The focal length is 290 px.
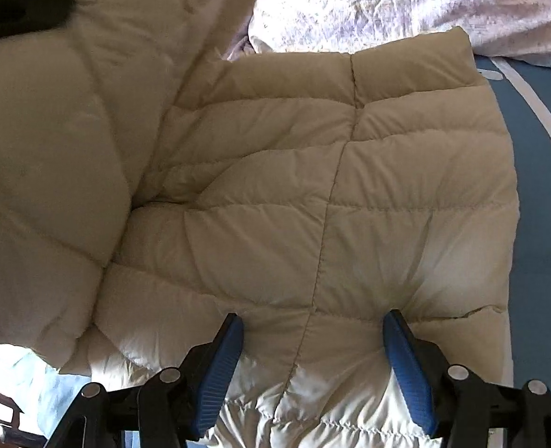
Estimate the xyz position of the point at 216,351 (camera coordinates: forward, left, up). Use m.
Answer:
(0.085, 0.020, -0.040)

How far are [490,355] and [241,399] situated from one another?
10.2 cm

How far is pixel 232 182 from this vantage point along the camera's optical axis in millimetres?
143

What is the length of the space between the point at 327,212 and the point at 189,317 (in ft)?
0.258

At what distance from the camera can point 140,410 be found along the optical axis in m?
0.056

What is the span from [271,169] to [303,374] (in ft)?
0.301

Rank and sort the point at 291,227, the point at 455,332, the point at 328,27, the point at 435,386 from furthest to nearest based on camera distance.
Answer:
the point at 328,27 > the point at 291,227 > the point at 455,332 > the point at 435,386

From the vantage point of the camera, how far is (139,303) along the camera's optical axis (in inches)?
5.52

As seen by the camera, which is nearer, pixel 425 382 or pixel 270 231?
pixel 425 382

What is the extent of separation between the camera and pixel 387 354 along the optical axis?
95 millimetres

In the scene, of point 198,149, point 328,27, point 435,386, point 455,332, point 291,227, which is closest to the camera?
point 435,386

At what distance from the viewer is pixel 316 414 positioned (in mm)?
95

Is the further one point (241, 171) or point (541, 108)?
point (541, 108)

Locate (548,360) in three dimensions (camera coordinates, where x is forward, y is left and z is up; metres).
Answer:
(0.089, -0.145, -0.072)

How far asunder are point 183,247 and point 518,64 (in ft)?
1.484

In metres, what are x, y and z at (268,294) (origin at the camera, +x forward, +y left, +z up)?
(0.118, 0.003, -0.029)

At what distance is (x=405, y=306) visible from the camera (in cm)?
10.1

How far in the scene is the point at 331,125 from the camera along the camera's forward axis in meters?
0.136

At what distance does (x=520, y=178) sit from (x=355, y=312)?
0.170 m

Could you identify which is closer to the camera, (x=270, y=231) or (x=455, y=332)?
(x=455, y=332)

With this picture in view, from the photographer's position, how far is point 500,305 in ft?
0.268

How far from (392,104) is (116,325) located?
0.191m

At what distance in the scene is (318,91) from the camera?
144mm
